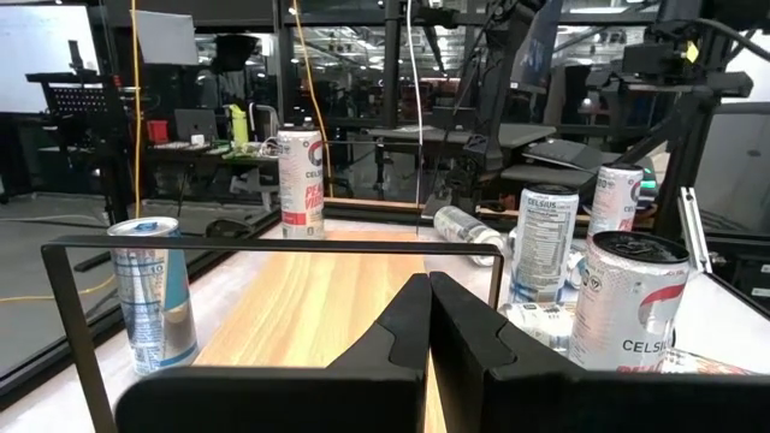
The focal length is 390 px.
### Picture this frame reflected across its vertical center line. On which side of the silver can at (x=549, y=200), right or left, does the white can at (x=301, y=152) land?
right

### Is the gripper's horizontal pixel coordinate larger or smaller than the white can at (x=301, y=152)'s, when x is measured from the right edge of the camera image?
smaller

